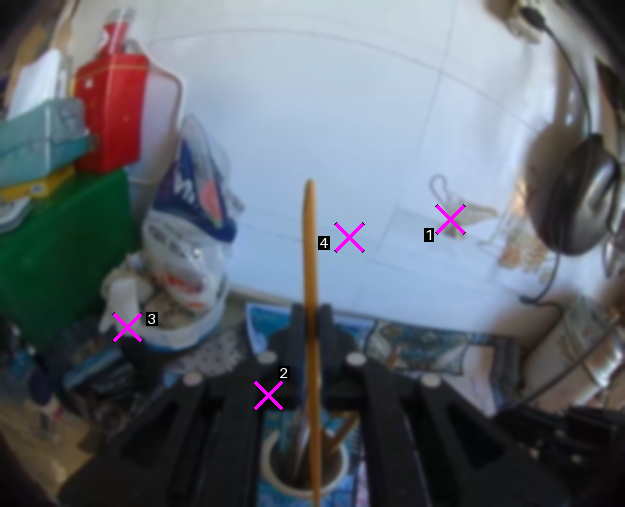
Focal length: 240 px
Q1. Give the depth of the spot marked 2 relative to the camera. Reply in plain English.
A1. About 2.6 inches.

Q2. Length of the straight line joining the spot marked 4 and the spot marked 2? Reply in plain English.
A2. ~11.5 inches

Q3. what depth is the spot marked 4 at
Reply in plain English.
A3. I'd estimate 13.5 inches.

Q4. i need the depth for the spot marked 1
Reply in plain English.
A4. Estimated at 11.9 inches.

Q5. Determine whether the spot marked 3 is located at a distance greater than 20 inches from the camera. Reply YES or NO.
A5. NO

